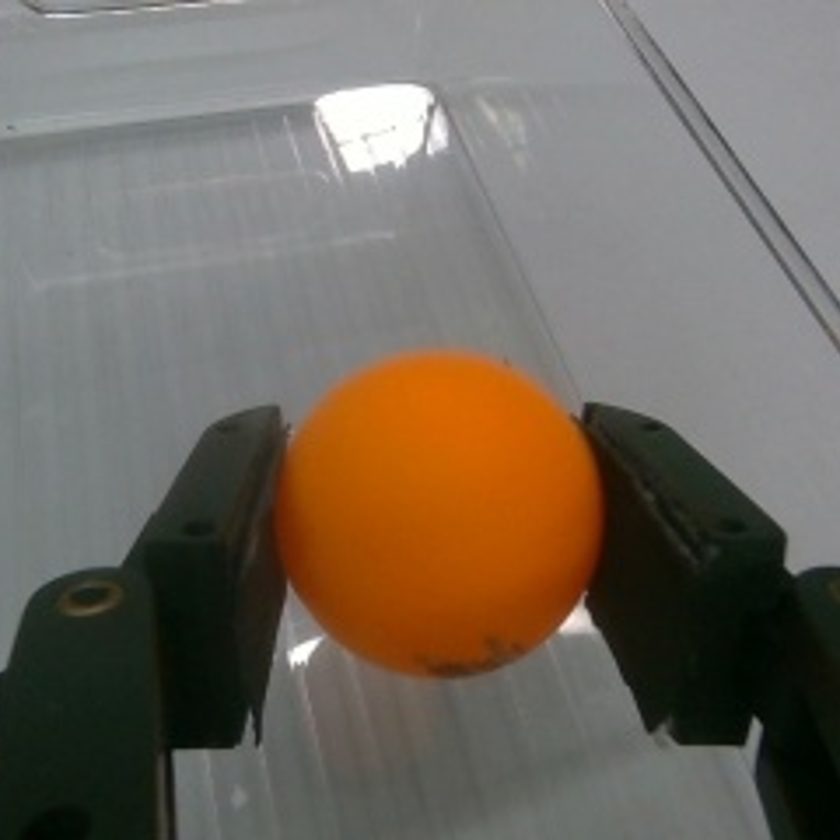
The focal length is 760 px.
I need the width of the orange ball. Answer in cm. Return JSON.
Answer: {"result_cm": 3.7}
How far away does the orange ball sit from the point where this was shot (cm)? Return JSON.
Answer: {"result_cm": 8.2}
